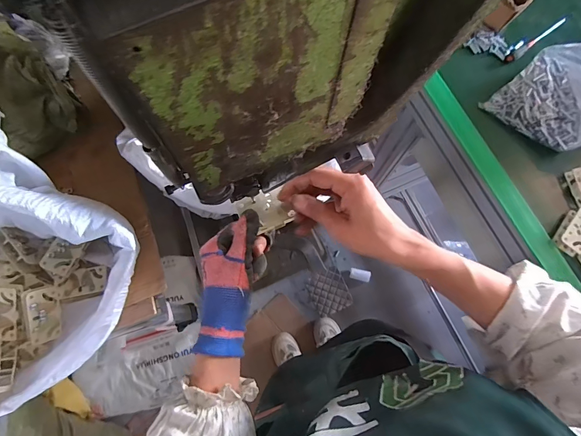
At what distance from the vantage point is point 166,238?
4.687 ft

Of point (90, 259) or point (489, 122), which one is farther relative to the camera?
point (489, 122)

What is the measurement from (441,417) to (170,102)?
26.9 cm

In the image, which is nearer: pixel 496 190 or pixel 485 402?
pixel 485 402

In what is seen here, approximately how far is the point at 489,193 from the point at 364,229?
0.448 meters

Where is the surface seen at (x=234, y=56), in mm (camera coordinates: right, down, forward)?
(-19, -54, 111)

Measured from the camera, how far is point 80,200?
47.9 cm

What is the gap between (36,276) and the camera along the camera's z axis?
1.635ft

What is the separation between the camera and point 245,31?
103 mm

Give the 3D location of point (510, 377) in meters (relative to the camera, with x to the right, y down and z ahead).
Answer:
(0.214, 0.156, 0.345)

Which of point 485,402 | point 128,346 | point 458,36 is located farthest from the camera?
point 128,346

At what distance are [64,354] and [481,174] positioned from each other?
2.415ft

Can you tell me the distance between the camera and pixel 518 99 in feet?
2.158

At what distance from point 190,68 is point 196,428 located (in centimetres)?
32.8

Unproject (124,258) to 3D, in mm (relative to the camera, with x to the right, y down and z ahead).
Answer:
(-224, 54, 440)

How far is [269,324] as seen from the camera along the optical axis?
1318mm

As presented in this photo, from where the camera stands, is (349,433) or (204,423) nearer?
(349,433)

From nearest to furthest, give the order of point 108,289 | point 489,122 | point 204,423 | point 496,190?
point 204,423
point 108,289
point 496,190
point 489,122

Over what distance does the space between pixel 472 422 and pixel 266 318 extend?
114.2 cm

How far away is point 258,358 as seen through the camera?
50.11 inches

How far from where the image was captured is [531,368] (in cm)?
32.0

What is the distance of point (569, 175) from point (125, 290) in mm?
790

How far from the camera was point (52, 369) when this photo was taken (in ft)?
1.450
